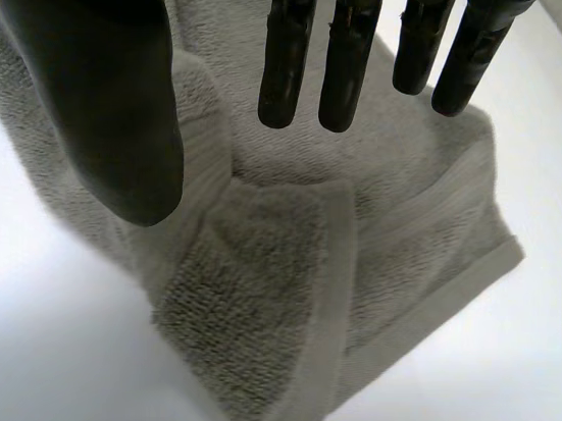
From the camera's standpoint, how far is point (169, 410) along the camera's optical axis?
7.57 inches

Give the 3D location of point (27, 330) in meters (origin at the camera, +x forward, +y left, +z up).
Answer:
(0.190, 0.118, -0.056)

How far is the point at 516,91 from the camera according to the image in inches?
18.34

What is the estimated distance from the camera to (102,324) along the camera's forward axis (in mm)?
199

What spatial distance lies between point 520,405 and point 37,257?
31.1cm

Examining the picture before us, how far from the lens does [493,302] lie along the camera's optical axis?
0.974ft

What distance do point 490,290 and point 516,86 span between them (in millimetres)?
301

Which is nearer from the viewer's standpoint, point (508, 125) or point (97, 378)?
point (97, 378)

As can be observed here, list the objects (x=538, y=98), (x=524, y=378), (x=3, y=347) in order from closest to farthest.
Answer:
1. (x=3, y=347)
2. (x=524, y=378)
3. (x=538, y=98)

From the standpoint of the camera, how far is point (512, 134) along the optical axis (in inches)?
16.33

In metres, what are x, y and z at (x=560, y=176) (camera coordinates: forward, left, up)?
(0.417, -0.299, 0.036)

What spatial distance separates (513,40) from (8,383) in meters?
0.643

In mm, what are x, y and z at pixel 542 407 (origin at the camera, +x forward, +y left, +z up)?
(275, -181, -137)

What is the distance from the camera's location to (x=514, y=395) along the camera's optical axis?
271mm

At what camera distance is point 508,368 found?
10.94 inches

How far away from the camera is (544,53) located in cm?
56.2

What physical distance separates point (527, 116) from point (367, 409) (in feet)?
1.268

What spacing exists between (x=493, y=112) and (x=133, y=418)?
1.389 feet

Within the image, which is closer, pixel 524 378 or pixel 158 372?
pixel 158 372

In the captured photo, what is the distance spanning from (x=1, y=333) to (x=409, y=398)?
22.2 cm

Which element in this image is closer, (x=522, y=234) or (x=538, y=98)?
(x=522, y=234)

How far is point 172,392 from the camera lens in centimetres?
19.5

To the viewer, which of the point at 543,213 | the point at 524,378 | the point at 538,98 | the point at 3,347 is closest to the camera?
the point at 3,347
